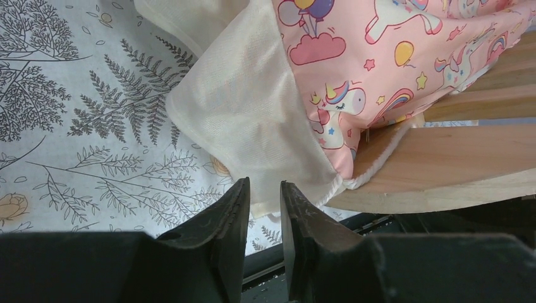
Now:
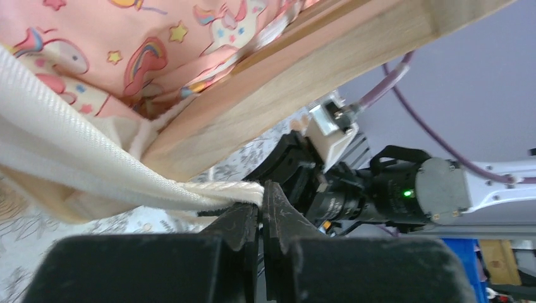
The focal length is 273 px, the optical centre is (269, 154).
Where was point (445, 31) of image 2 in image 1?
out of view
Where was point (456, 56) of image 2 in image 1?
out of view
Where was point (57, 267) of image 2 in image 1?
on the gripper
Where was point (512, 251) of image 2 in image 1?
out of view
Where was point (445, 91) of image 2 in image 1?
out of view
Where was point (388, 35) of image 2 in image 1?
out of view
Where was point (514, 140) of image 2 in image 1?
out of view
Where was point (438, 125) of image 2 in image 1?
out of view
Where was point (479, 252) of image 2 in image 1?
out of view
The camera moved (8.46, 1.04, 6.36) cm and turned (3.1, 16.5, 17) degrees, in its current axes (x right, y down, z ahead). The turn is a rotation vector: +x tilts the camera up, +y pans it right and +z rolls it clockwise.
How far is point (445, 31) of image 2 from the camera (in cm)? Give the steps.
Match in image 1: out of view, so can't triangulate
Depth by eye ≈ 8.4 cm
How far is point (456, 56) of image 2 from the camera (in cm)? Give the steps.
Match in image 1: out of view, so can't triangulate
Depth by eye ≈ 58.4 cm
